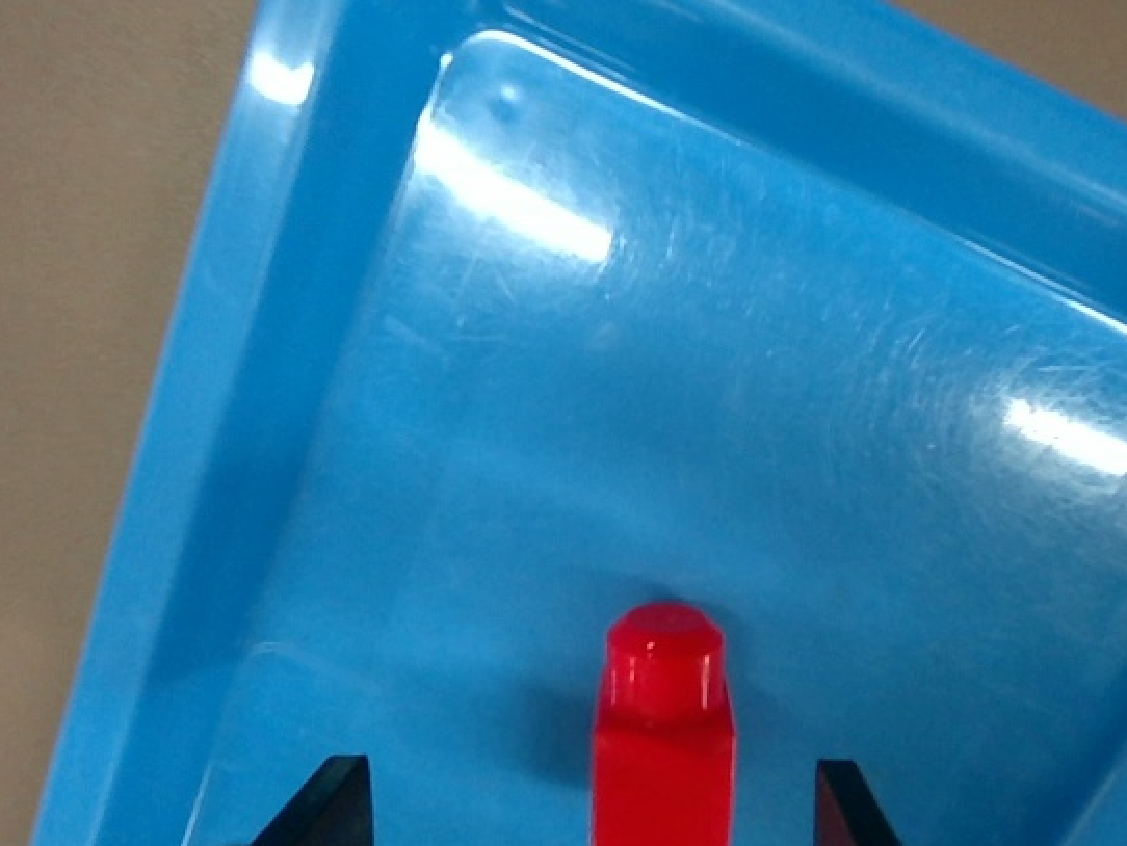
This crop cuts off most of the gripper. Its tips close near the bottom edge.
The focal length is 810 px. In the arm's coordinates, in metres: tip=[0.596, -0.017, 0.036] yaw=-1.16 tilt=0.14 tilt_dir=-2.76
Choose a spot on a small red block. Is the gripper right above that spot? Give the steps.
Small red block: at (666, 747)
Spot straight below the gripper: (594, 794)
Error right in the image ≈ 0.016 m
Error up in the image ≈ 0.012 m
Image right, in the arm's axes = (cos(yaw), sin(yaw)) = (cos(-1.16), sin(-1.16)) = (0.399, -0.917)
Image up, in the arm's axes = (-sin(yaw), cos(yaw)) = (0.917, 0.399)
Move = error right * image right + error up * image up = 0.016 * (0.399, -0.917) + 0.012 * (0.917, 0.399) = (0.017, -0.010) m
Goal = tip + move = (0.596, -0.017) + (0.017, -0.010) = (0.613, -0.027) m
Distance to move = sqrt(0.017^2 + (-0.010)^2) = 0.01972 m
Lined up (within 0.02 m)? 0.01972 < 0.02, so yes
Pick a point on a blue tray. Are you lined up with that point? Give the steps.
Blue tray: at (803, 310)
Spot straight below the gripper: (594, 794)
Error right in the image ≈ 0.049 m
Error up in the image ≈ 0.099 m
Image right, in the arm's axes = (cos(yaw), sin(yaw)) = (cos(-1.16), sin(-1.16)) = (0.399, -0.917)
Image up, in the arm's axes = (-sin(yaw), cos(yaw)) = (0.917, 0.399)
Move = error right * image right + error up * image up = 0.049 * (0.399, -0.917) + 0.099 * (0.917, 0.399) = (0.110, -0.005) m
Goal = tip + move = (0.596, -0.017) + (0.110, -0.005) = (0.706, -0.022) m
Distance to move = sqrt(0.110^2 + (-0.005)^2) = 0.110 m
Lined up (within 0.02 m)? 0.110 >= 0.02, so no
